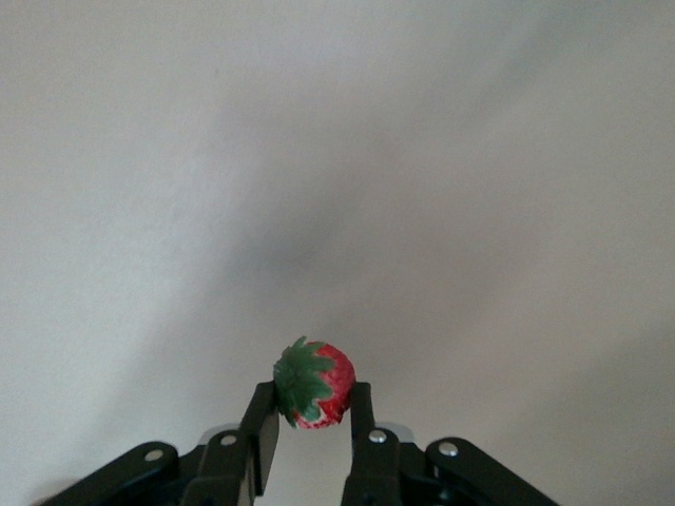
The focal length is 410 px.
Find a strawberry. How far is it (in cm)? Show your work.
Position in the image: (314, 376)
Opposite edges: (301, 427), (322, 342)
Size in pixels = sqrt((322 - 301)^2 + (427 - 342)^2) = 88 px
Actual size ≈ 3.3 cm
Distance = focal length * actual size / size in pixels = 410 * 3.3 / 88 = 15.4 cm
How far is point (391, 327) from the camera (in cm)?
35.8
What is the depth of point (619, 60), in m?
0.250
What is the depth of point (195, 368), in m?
0.384
